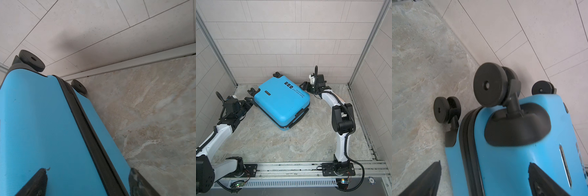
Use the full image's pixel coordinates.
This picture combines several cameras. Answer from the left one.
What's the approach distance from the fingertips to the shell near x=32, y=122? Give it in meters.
0.052 meters
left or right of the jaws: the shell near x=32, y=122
Left
